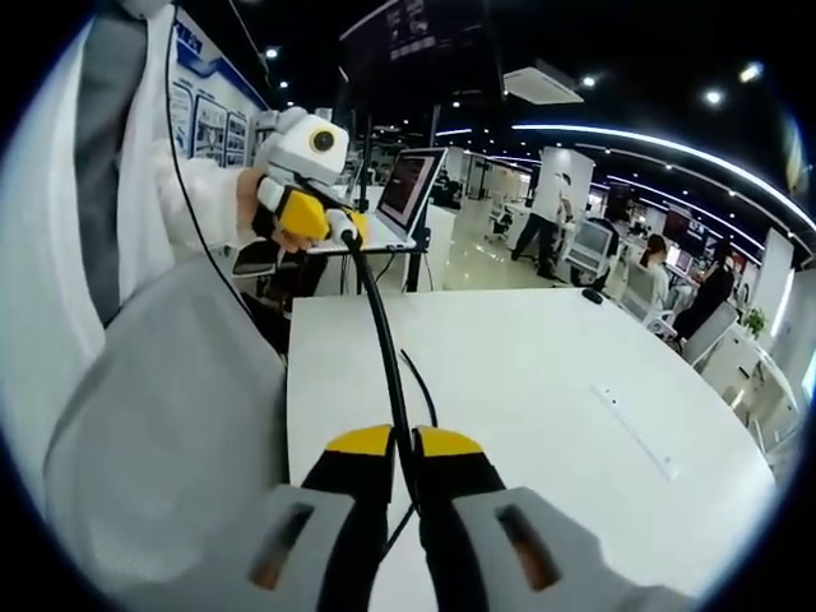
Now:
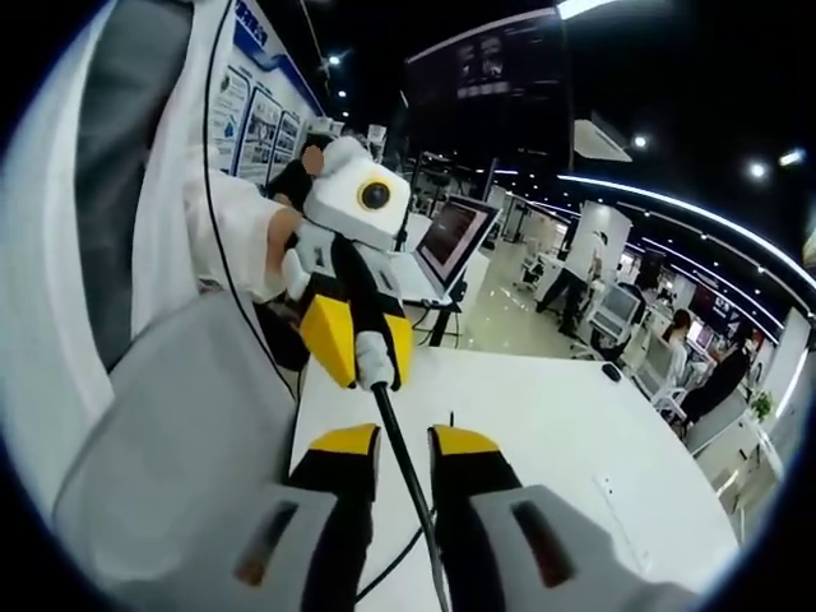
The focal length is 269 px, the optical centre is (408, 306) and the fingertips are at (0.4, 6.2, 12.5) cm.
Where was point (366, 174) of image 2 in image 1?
[314, 125]
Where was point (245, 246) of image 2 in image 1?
[216, 208]
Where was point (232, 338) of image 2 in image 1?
[215, 301]
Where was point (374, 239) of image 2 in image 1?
[325, 176]
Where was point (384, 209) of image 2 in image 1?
[330, 151]
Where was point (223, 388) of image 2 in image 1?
[211, 348]
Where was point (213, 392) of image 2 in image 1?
[201, 351]
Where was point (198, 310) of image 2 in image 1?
[180, 275]
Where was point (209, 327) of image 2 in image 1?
[192, 290]
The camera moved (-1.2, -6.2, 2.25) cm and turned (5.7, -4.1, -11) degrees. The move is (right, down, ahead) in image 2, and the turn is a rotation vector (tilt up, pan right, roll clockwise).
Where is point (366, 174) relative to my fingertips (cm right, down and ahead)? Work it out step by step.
In image 1: (314, 125)
Lens distortion: too large to triangulate
Depth by eye: about 17.9 cm
Right of the camera: about -3.0 cm
Down from the camera: about -9.8 cm
Offset = (right, down, depth) - fingertips = (-3.0, -9.8, 17.9) - (0.4, 6.2, 12.5) = (-3.4, -16.0, 5.4) cm
Would closing now pinch that exact spot? no
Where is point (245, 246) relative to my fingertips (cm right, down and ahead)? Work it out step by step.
In image 1: (216, 208)
Lens distortion: too large to triangulate
Depth by eye: about 24.0 cm
Right of the camera: about -17.0 cm
Down from the camera: about -6.3 cm
Offset = (right, down, depth) - fingertips = (-17.0, -6.3, 24.0) - (0.4, 6.2, 12.5) = (-17.4, -12.5, 11.5) cm
Would closing now pinch that exact spot? no
